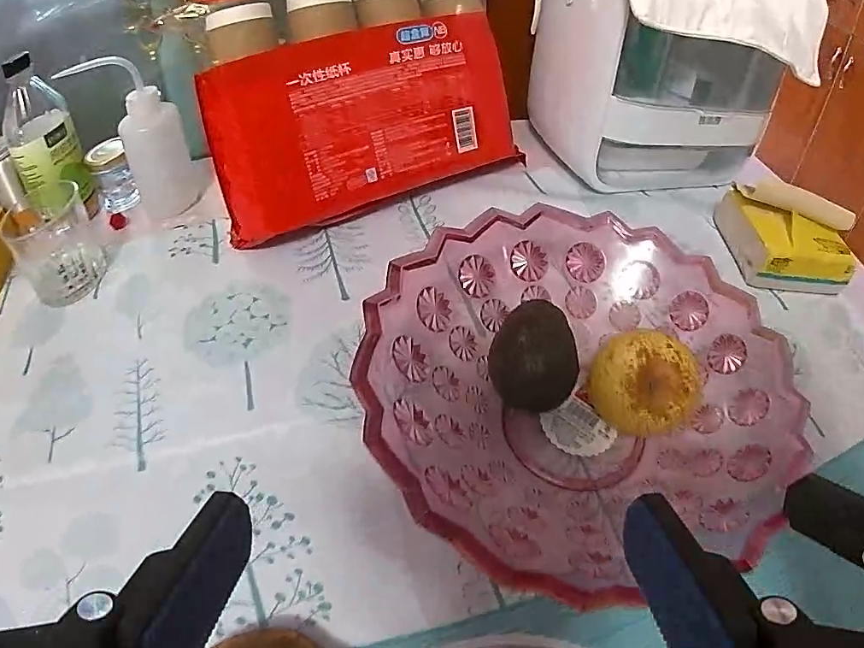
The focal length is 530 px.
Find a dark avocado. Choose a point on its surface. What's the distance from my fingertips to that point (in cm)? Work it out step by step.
Where the fingertips would meet: pixel (430, 495), depth ≈ 13.1 cm
Dark avocado: pixel (531, 360), depth ≈ 30.4 cm
Forward = object depth - fingertip depth = 30.4 - 13.1 = 17.3 cm
Right of the fingertips ≈ 5.9 cm
Down from the fingertips ≈ -3.4 cm
Straight-line distance = sqrt(forward^2 + right^2 + down^2) = sqrt(17.3^2 + 5.9^2 + (-3.4)^2) = 18.6 cm
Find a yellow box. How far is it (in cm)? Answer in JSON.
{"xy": [778, 248], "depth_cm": 39.5}
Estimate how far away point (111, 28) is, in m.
0.399
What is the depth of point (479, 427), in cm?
31.8
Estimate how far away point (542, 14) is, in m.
0.441
